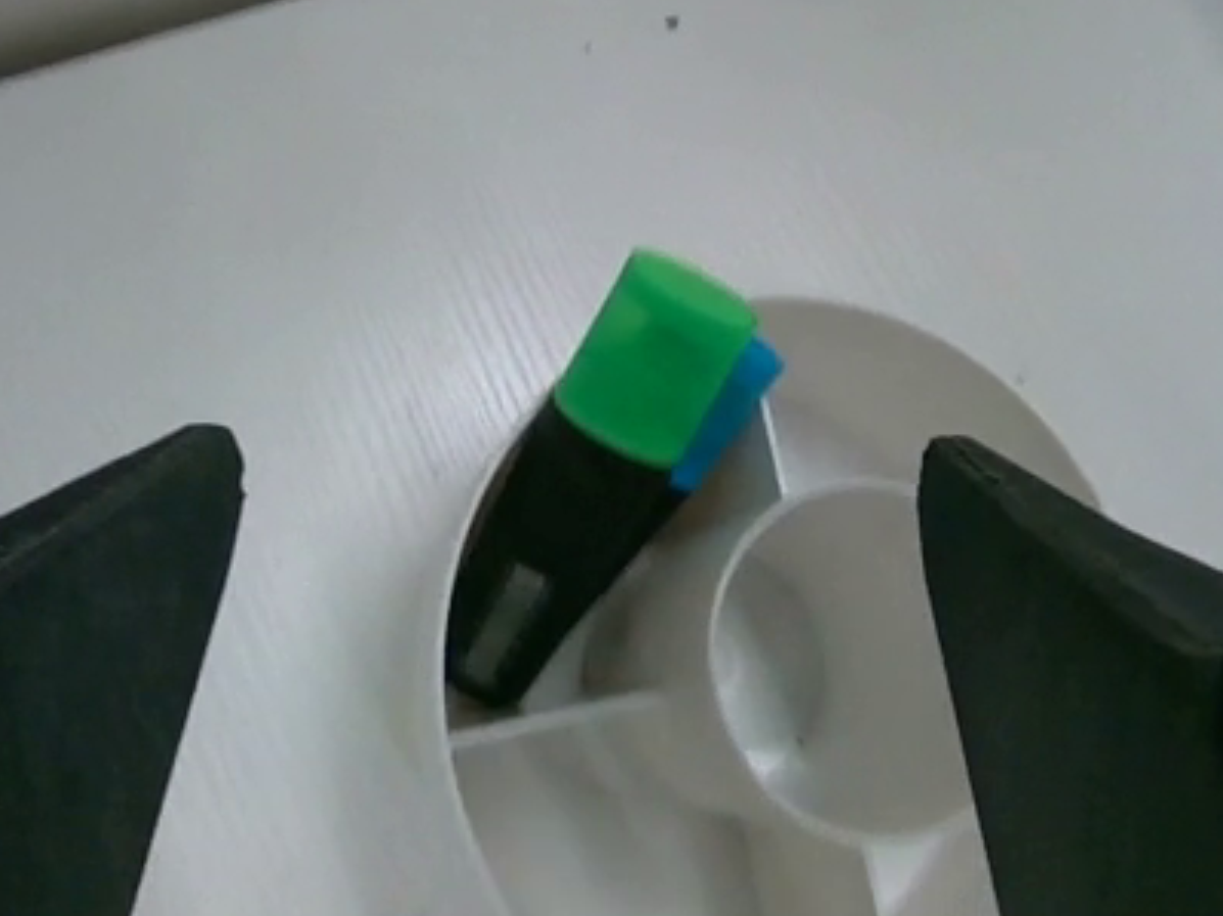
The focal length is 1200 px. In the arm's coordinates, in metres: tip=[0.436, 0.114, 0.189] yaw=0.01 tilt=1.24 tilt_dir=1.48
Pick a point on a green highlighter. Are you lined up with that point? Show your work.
Green highlighter: at (577, 500)
Spot straight below the gripper: (442, 563)
Gap right in the picture ~ 0.021 m
Gap up in the picture ~ 0.010 m
Picture right, in the arm's axes = (cos(yaw), sin(yaw)) = (cos(0.01), sin(0.01)) = (1.000, 0.010)
Picture up, in the arm's axes = (-sin(yaw), cos(yaw)) = (-0.010, 1.000)
Move = gap right * picture right + gap up * picture up = 0.021 * (1.000, 0.010) + 0.010 * (-0.010, 1.000) = (0.021, 0.010) m
Target = tip + move = (0.436, 0.114) + (0.021, 0.010) = (0.457, 0.124) m
Length of the move = sqrt(0.021**2 + 0.010**2) = 0.023 m
Lined up (within 0.02 m)? 0.023 >= 0.02, so no
